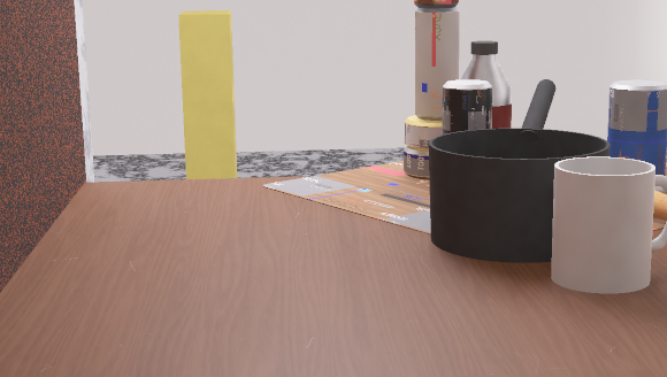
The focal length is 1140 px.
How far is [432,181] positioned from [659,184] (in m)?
0.211

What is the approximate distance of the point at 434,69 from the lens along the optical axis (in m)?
1.367

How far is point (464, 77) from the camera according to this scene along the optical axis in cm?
129.0

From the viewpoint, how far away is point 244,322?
34.64 inches

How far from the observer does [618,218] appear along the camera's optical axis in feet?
3.024

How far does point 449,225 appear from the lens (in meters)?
1.055

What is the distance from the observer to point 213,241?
111.8 centimetres

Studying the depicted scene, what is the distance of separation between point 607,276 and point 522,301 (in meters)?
0.076

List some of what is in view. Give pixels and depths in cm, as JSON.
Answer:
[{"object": "mug", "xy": [607, 223], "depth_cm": 92.3}, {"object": "can", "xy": [435, 58], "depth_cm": 136.4}, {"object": "pot", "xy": [501, 191], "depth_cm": 101.3}]

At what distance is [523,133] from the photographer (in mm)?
1161

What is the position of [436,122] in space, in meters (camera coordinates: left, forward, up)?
(-0.123, 1.370, 0.079)

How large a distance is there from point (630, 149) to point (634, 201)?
371 millimetres

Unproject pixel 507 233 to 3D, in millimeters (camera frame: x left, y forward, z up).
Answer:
(-156, 1020, -41)

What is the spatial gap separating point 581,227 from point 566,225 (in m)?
0.015

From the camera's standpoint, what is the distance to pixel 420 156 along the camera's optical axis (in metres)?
1.378
